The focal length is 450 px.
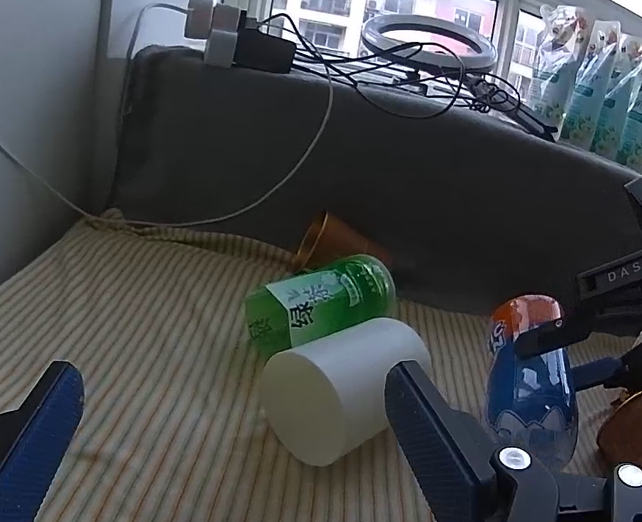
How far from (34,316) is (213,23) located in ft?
1.16

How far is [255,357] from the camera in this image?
0.34 meters

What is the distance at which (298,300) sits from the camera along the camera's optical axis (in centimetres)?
32.0

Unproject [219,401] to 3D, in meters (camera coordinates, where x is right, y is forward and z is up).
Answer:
(-0.065, 0.288, -0.095)

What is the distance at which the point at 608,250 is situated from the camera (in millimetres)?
500

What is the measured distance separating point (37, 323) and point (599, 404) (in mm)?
512

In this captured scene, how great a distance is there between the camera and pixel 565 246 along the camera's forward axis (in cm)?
50.0

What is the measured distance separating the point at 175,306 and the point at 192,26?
0.30 m

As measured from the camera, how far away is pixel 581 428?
0.34 m

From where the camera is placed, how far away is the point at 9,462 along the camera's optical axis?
0.06m

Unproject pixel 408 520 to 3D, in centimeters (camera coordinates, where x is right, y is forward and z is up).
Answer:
(5.8, 23.4, -15.2)

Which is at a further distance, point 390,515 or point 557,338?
point 557,338

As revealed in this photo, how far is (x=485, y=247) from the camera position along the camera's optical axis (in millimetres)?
500

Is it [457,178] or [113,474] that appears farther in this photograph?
[457,178]

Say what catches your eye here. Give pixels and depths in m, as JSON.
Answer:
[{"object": "white cup", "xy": [343, 395], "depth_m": 0.233}, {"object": "cushion", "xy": [134, 453], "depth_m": 0.229}, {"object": "brown paper cup", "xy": [328, 238], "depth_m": 0.429}, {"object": "green cup", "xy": [316, 300], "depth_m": 0.328}, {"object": "grey backrest", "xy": [425, 173], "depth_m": 0.470}]

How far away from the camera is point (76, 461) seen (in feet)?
0.69

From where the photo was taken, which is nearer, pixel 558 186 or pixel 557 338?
pixel 557 338

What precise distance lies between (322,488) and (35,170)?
1.320ft
